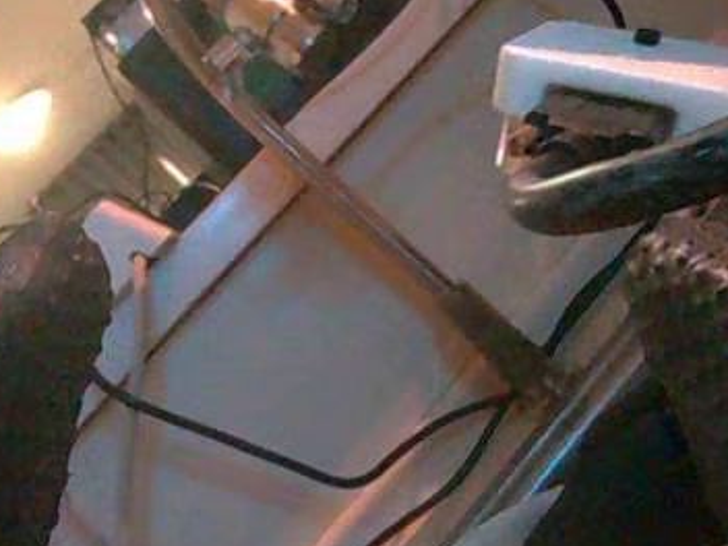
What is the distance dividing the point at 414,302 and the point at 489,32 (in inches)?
7.61

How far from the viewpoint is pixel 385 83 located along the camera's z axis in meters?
0.546

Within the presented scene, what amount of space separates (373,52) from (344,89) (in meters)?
0.031

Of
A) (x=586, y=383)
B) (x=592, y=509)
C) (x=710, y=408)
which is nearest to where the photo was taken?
(x=710, y=408)

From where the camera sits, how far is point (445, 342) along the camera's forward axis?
553 mm

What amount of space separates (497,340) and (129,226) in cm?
22.7

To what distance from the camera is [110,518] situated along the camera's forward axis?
507 mm

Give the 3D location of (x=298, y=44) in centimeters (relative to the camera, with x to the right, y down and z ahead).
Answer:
(-2.8, -9.5, 33.9)

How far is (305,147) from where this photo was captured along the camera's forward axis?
49.4cm

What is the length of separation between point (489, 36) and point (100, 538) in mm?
411

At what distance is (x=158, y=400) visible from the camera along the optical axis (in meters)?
0.517

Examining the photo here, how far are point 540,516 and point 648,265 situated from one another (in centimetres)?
14.2

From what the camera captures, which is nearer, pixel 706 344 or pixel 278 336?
pixel 706 344

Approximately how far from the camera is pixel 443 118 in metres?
0.571

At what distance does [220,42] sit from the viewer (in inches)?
13.53

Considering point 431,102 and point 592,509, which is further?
point 431,102

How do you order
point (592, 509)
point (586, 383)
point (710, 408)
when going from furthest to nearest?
point (586, 383) → point (592, 509) → point (710, 408)

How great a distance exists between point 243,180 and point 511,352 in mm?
195

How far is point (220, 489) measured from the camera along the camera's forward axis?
20.55 inches

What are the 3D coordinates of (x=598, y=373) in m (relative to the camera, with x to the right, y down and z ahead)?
(0.132, 0.057, 0.487)

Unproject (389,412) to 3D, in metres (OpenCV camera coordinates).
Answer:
(0.015, 0.090, 0.545)

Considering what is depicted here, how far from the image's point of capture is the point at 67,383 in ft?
0.282

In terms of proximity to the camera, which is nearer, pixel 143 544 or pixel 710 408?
pixel 710 408
